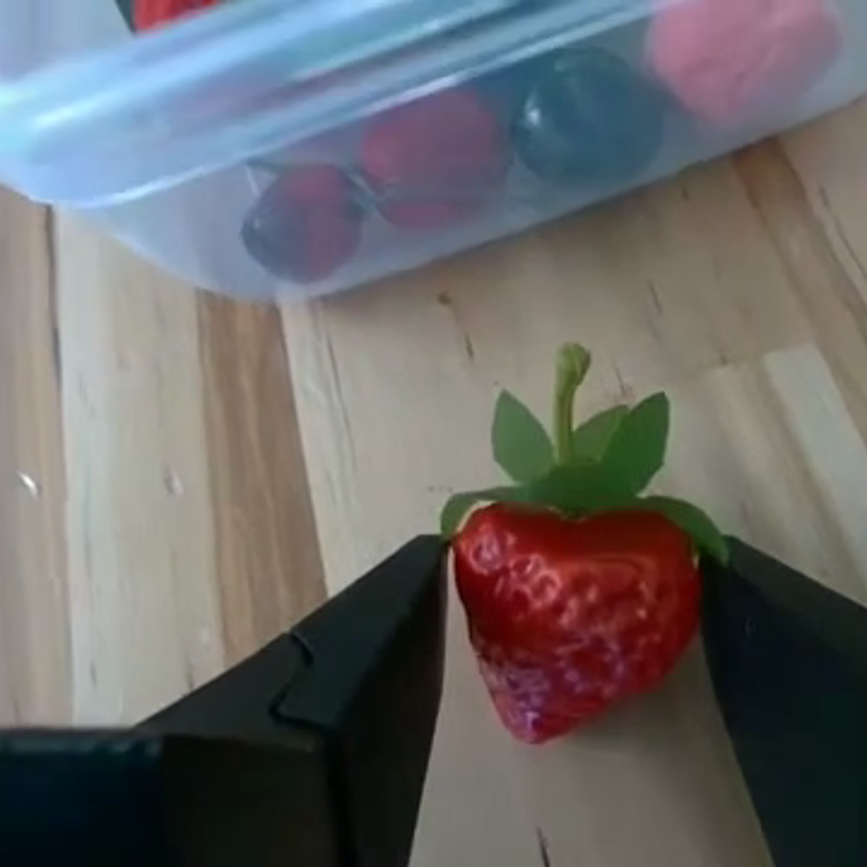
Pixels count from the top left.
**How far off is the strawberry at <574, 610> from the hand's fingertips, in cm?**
1.4 cm

